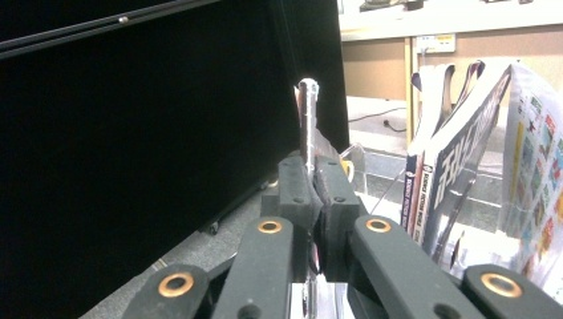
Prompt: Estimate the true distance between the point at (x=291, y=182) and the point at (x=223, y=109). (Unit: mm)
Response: Around 1325 millimeters.

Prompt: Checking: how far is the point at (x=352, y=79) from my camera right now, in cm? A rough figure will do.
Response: Around 178 centimeters.

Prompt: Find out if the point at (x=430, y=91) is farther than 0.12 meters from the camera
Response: Yes.

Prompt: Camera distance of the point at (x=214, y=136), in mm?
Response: Around 1368 millimeters.

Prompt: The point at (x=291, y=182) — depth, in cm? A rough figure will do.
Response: Around 9 centimeters.

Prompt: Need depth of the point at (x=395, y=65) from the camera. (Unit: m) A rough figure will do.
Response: Around 1.55 meters.

